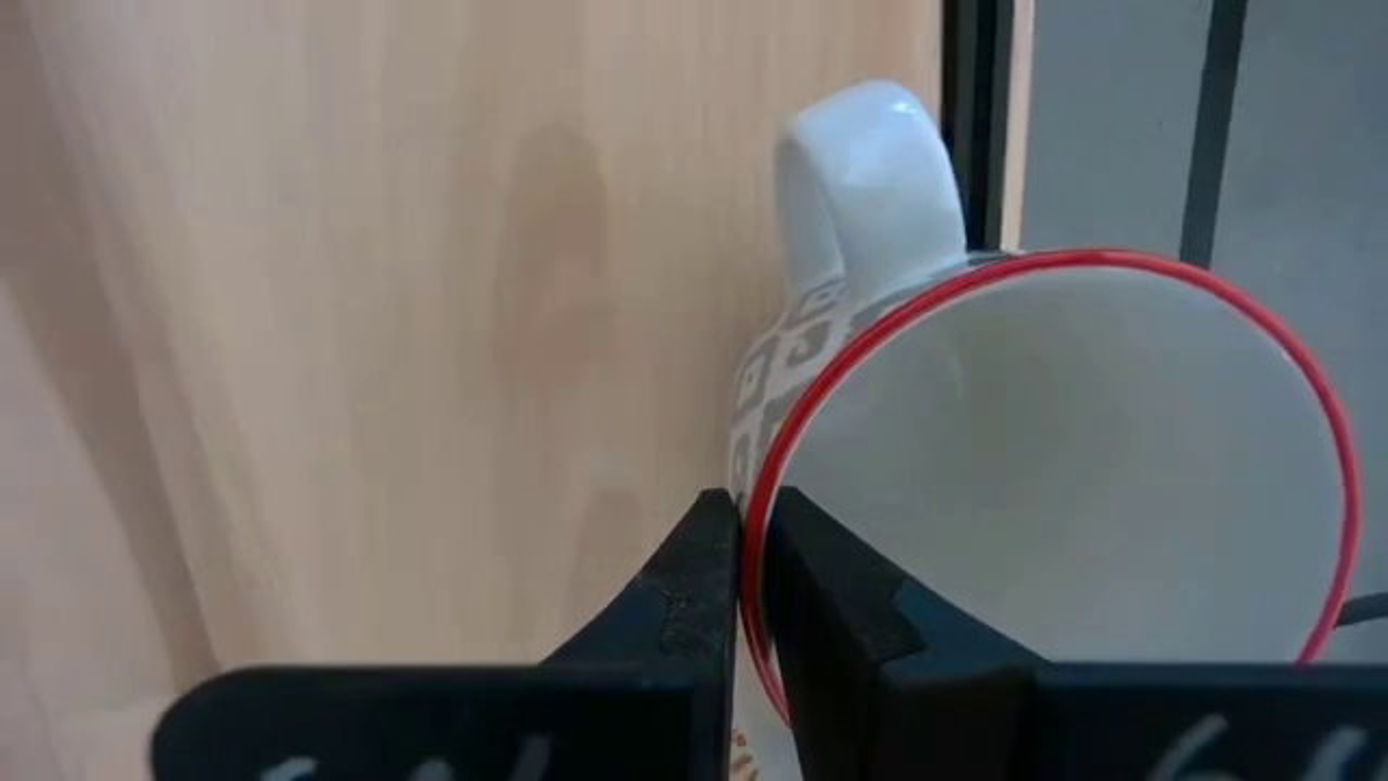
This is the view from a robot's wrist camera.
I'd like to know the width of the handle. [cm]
3.0 cm

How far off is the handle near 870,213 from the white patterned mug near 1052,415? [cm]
5.1 cm

